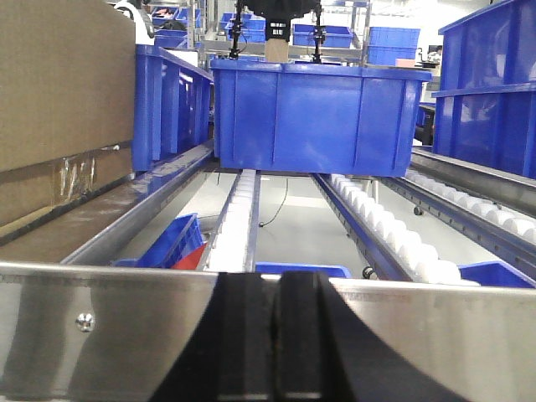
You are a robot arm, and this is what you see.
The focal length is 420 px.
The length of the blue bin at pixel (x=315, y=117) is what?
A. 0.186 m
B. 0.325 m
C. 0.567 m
B. 0.325 m
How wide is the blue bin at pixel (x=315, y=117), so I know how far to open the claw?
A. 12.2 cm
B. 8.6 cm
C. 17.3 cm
C. 17.3 cm
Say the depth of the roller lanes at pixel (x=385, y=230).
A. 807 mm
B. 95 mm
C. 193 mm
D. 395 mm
D. 395 mm
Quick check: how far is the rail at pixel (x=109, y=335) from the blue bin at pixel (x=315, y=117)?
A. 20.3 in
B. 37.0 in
A. 20.3 in
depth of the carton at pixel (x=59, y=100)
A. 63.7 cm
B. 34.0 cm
B. 34.0 cm
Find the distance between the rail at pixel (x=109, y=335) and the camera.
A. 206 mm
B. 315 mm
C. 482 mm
A. 206 mm
